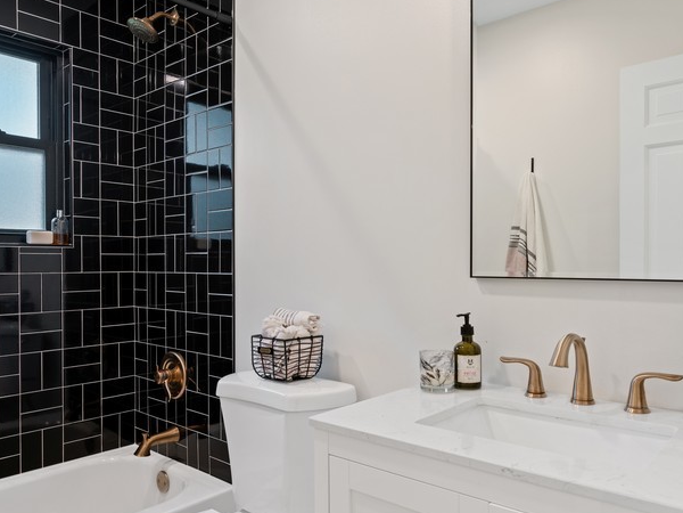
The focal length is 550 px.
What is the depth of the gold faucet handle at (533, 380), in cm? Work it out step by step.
Edges: (500, 357), (546, 397)
Real size ≈ 13.8 cm
Size in the image = √((546 − 500)² + (397 − 357)²) = 61 px
Depth = focal length × real size ÷ size in the image = 550 × 13.8 ÷ 61 = 124.4 cm
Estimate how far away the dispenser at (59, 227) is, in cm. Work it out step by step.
Edges: (59, 209), (59, 246)
Real size ≈ 15.0 cm
Size in the image = 246 − 209 = 37 px
Depth = focal length × real size ÷ size in the image = 550 × 15.0 ÷ 37 = 223.0 cm
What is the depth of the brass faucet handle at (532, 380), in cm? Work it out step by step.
Edges: (510, 356), (542, 398)
Real size ≈ 11.9 cm
Size in the image = √((542 − 510)² + (398 − 356)²) = 53 px
Depth = focal length × real size ÷ size in the image = 550 × 11.9 ÷ 53 = 123.5 cm
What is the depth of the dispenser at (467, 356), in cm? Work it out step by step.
Edges: (467, 313), (467, 390)
Real size ≈ 18.2 cm
Size in the image = 390 − 313 = 77 px
Depth = focal length × real size ÷ size in the image = 550 × 18.2 ÷ 77 = 130.0 cm
